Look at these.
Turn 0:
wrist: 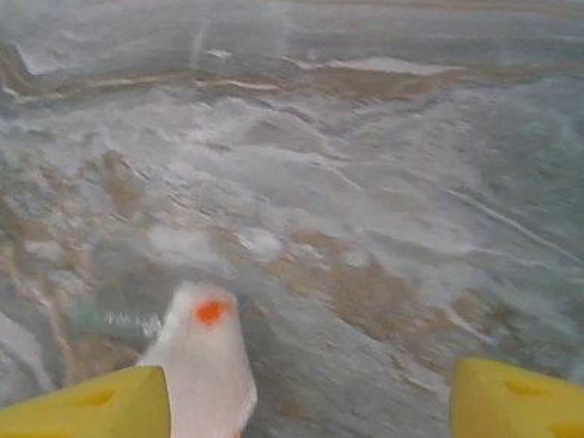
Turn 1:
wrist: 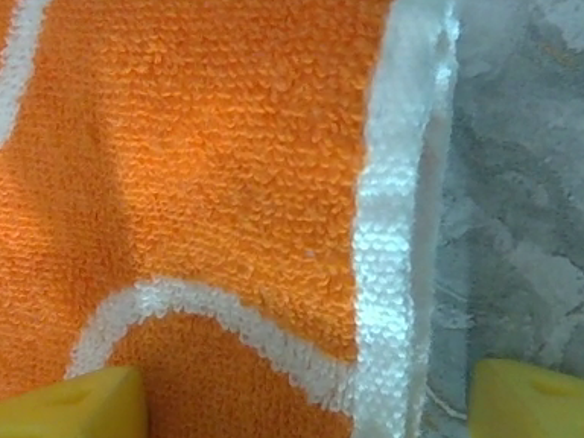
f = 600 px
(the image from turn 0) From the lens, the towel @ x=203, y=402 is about 190 millimeters away.
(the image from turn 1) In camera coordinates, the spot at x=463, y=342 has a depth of 97 millimeters.
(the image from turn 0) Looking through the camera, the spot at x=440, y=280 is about 237 millimeters away.
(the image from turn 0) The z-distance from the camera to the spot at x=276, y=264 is 245 millimeters.
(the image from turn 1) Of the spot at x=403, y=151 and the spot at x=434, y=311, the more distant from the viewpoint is the spot at x=434, y=311.
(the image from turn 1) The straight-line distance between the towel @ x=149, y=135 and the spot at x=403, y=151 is 37 millimeters.
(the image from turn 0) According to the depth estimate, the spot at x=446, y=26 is 254 millimeters from the camera.
